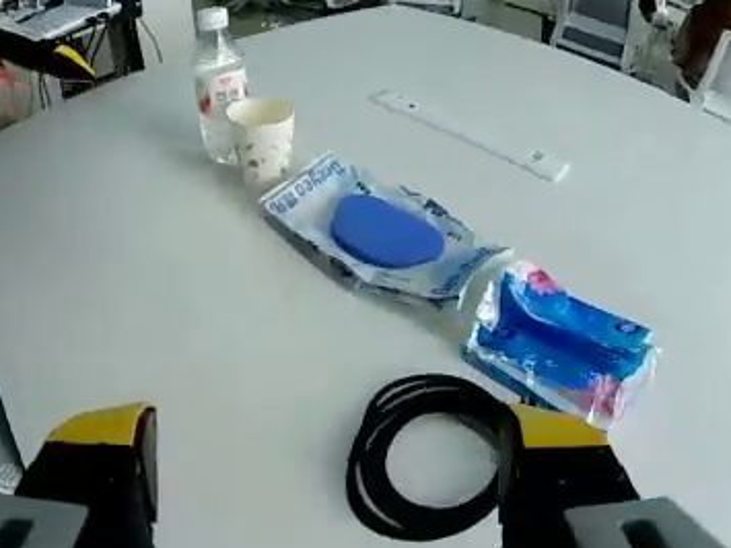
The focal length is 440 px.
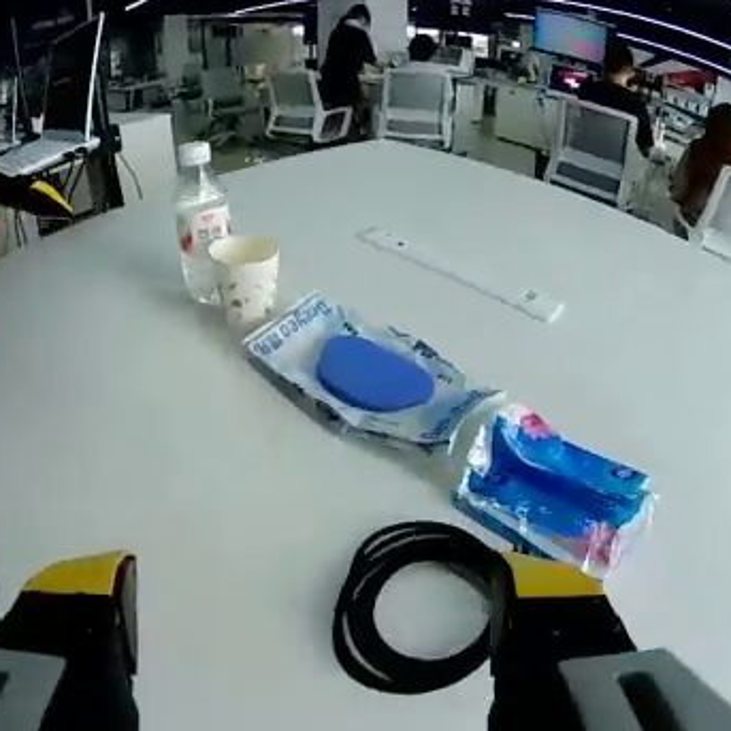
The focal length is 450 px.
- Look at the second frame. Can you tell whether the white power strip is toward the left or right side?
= right
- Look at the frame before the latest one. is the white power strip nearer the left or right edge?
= right
